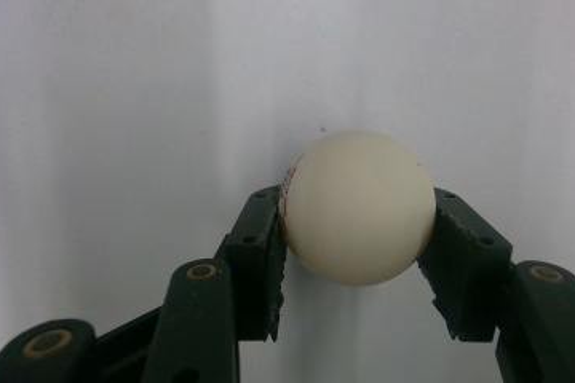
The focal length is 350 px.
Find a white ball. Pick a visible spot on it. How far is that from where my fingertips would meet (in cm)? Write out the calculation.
Where the fingertips would meet: at (350, 214), depth: about 11.4 cm
White ball: at (355, 208), depth: about 6.6 cm
Forward = object depth - fingertip depth = 6.6 - 11.4 = -4.8 cm
Right of the fingertips: about -0.3 cm
Down from the fingertips: about -0.4 cm
Distance = sqrt(forward^2 + right^2 + down^2) = sqrt((-4.8)^2 + (-0.3)^2 + (-0.4)^2) = 4.8 cm
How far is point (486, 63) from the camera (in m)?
0.122
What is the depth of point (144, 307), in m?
0.132
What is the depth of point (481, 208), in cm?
13.2
